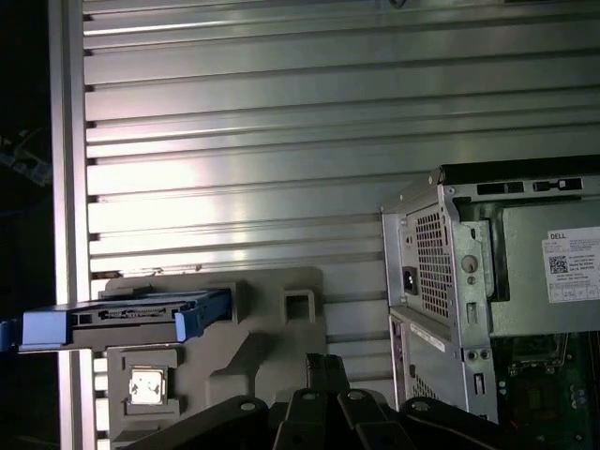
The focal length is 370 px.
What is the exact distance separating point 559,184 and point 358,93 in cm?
23.1

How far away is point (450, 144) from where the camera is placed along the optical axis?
38.4cm

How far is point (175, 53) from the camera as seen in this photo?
392 millimetres

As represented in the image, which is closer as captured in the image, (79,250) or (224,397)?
(224,397)

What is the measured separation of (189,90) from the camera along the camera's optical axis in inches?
15.35

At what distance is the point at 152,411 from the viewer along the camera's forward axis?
35.2 cm

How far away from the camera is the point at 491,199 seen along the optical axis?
0.691ft

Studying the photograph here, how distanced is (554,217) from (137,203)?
36.0 centimetres

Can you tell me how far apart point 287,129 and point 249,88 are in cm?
6.0

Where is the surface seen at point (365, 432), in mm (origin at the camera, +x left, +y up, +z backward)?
(-15, -47, -85)

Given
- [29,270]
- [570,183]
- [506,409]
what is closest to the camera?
[570,183]

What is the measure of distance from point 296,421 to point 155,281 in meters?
0.317

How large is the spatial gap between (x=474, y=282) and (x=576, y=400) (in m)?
0.255

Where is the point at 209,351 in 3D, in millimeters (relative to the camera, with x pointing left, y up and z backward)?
(89, -119, -364)

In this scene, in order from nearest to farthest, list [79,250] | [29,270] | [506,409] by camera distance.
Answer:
[506,409]
[79,250]
[29,270]

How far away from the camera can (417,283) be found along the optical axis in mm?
314

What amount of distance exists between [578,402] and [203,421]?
1.311ft

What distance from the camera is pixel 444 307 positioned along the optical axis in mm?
240

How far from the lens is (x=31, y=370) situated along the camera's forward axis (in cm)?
117.5

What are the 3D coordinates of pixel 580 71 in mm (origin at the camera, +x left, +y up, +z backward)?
(-297, 167, -388)

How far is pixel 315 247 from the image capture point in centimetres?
37.8

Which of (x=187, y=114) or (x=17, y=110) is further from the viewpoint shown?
(x=17, y=110)

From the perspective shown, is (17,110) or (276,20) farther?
(17,110)
